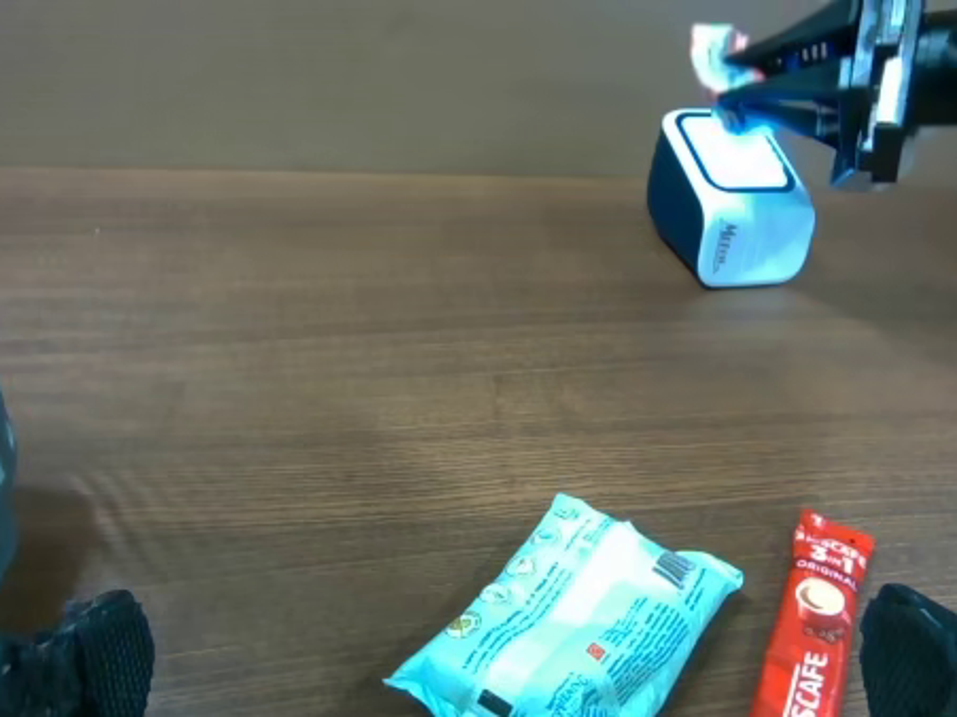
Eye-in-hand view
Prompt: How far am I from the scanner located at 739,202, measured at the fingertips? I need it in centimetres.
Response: 42.6 cm

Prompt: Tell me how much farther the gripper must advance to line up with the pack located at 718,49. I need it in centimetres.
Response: 39.9 cm

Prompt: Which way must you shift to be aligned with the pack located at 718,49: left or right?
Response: Right

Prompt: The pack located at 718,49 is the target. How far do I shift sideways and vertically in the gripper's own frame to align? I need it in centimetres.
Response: Right 12.7 cm, up 7.2 cm

